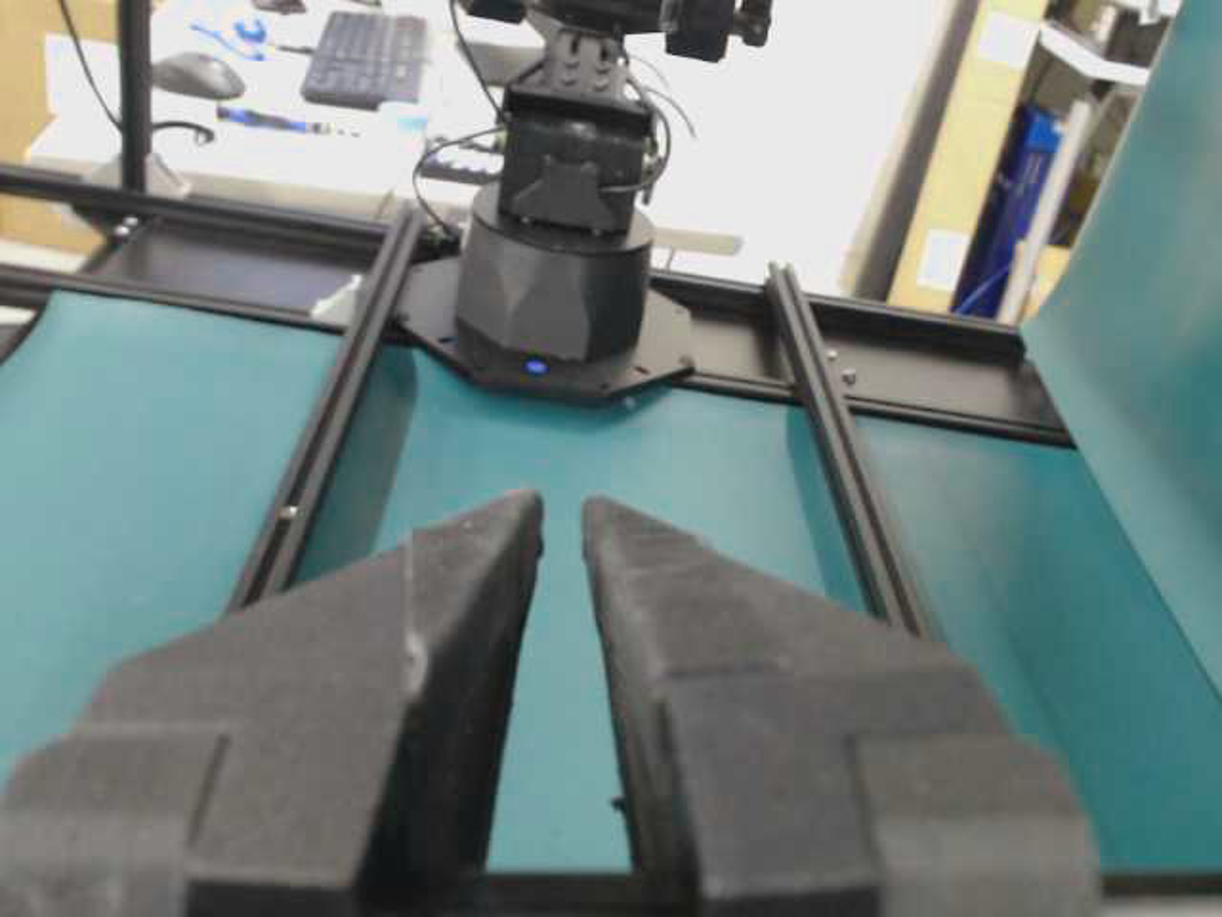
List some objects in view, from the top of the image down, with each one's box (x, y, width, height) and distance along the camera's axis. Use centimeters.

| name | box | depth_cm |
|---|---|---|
| cardboard box | [888, 0, 160, 311] | 227.7 |
| black computer keyboard | [302, 11, 124, 100] | 162.0 |
| blue box | [953, 105, 109, 212] | 249.5 |

